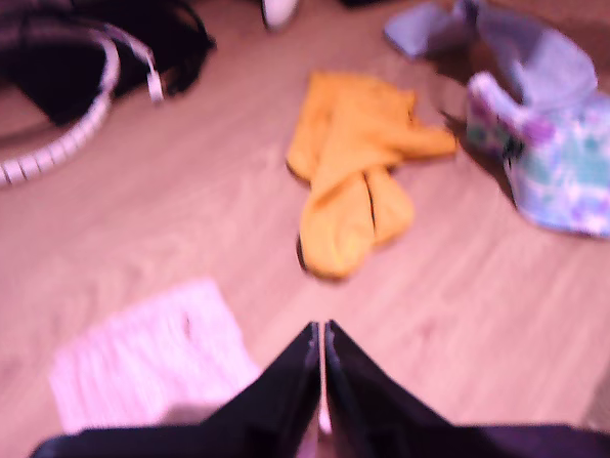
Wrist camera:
<question>how far away is the point at (x=467, y=259) from the camera in this shot
Tell me briefly.</question>
<answer>Approximately 33.5 cm.</answer>
<question>Measure the point at (x=20, y=232) to the pink sock at (x=145, y=357), straight line. Tell me briefly.</question>
<answer>Around 16.4 cm.</answer>
<question>For this image, determine the depth of the pink sock at (x=145, y=357). Tell me briefly.</question>
<answer>The depth is 26.9 cm.</answer>
<question>The point at (x=20, y=232) and the point at (x=422, y=345): which of them is farther from the lens? Tell me briefly.</question>
<answer>the point at (x=20, y=232)</answer>
<question>How far does the camera sit from the point at (x=479, y=172)? Tell me briefly.</question>
<answer>That's 38.7 cm.</answer>
<question>Could you check which is nearer to the camera, the point at (x=564, y=412) or the point at (x=168, y=61)? Tell me briefly.</question>
<answer>the point at (x=564, y=412)</answer>
<question>The point at (x=325, y=65) — depth? Tell me briefly.</question>
<answer>The point at (x=325, y=65) sits about 48.1 cm away.</answer>
